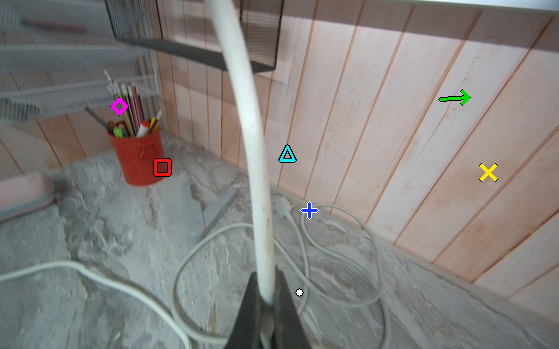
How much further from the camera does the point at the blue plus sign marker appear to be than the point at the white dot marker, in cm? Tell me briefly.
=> Just about 14.1 centimetres.
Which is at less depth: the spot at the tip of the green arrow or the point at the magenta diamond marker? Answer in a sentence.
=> It's the spot at the tip of the green arrow.
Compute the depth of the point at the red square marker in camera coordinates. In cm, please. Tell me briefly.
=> Close to 46.4 centimetres.
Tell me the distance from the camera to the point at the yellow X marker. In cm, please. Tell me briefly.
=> Depth: 30.2 centimetres.
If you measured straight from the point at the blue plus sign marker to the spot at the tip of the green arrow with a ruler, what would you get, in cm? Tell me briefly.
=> That's roughly 31.2 centimetres.
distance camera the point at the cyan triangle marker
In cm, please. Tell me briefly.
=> About 47.7 centimetres from the camera.
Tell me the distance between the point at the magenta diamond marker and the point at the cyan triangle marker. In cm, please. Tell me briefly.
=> Straight line: 36.6 centimetres.
